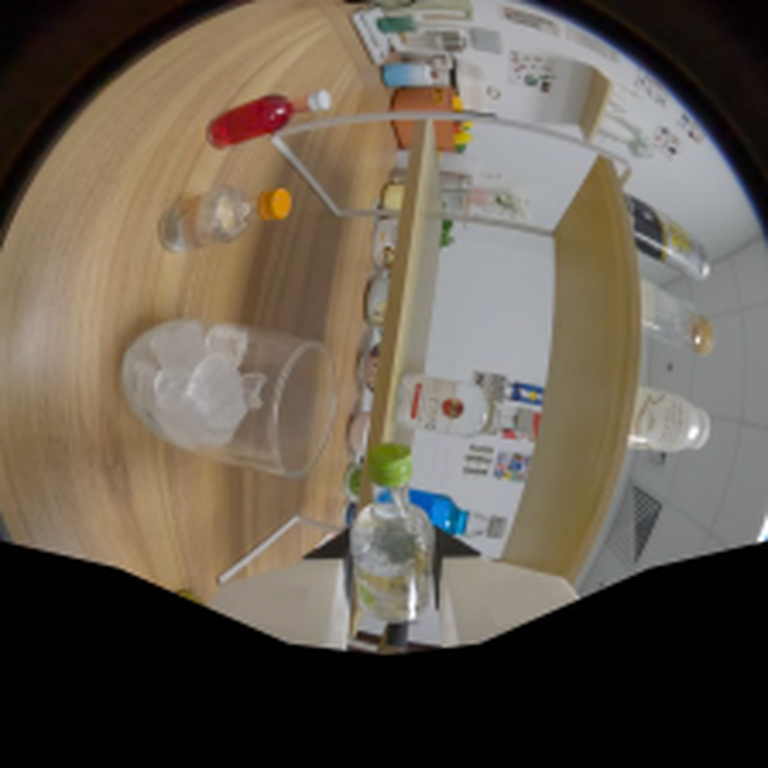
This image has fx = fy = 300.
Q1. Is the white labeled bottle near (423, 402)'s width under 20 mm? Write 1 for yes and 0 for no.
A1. 0

